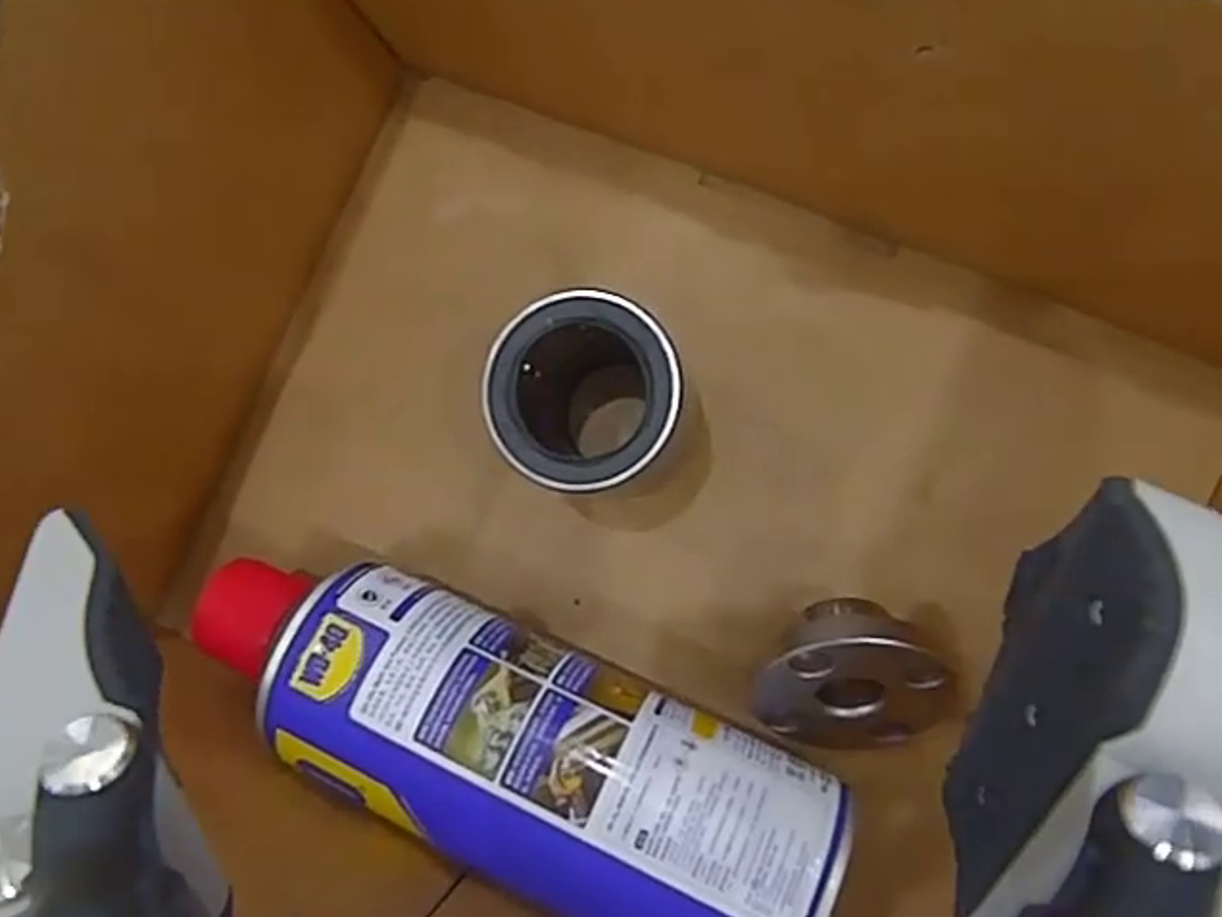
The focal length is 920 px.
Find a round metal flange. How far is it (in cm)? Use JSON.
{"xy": [848, 677], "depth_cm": 24.9}
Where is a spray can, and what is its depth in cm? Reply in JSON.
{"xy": [642, 819], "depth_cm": 22.6}
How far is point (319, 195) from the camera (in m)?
0.306
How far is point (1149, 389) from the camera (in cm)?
25.8
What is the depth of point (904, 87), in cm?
18.7
